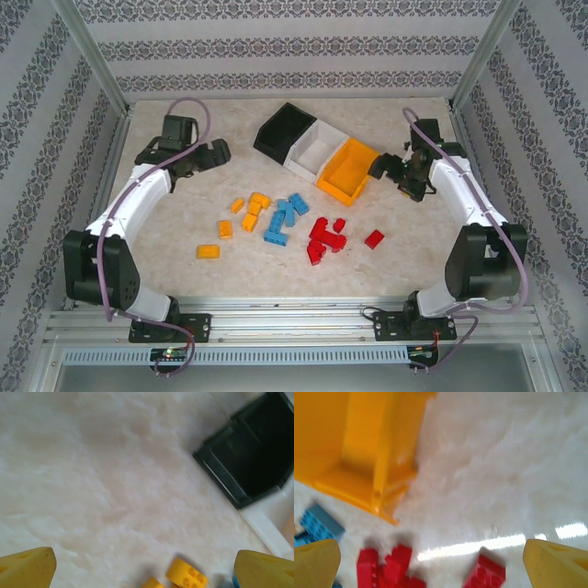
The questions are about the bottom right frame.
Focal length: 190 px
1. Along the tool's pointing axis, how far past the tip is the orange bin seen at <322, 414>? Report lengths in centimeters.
The orange bin seen at <322, 414> lies ahead of the gripper tips, along the gripper axis, by 14.6 cm.
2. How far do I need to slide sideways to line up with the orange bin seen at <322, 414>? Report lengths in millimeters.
The sideways correction needed to align the end effector with the orange bin seen at <322, 414> is 116 mm to the left.
